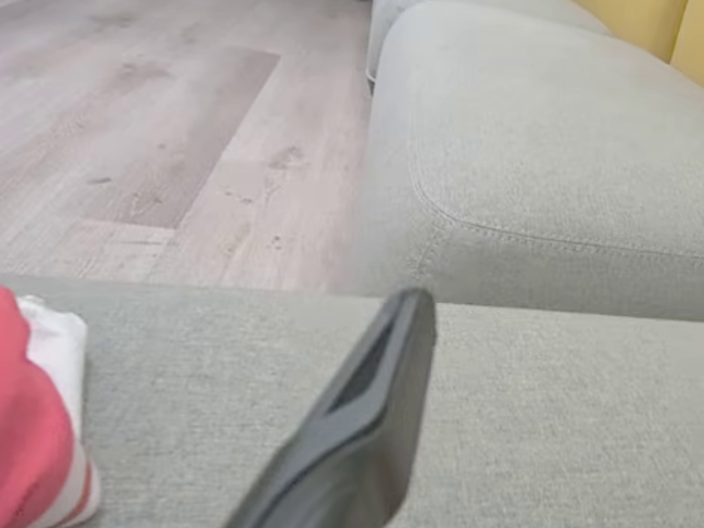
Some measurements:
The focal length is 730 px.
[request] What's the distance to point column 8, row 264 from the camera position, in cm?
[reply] 107.9 centimeters.
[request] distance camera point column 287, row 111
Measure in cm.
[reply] About 182.0 centimeters from the camera.
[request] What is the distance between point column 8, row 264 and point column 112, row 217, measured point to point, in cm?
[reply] Around 19.0 centimeters.
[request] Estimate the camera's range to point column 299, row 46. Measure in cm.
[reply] Approximately 242.2 centimeters.
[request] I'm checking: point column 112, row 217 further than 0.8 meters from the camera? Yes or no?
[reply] Yes.
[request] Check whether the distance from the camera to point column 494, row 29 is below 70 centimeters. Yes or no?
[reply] No.
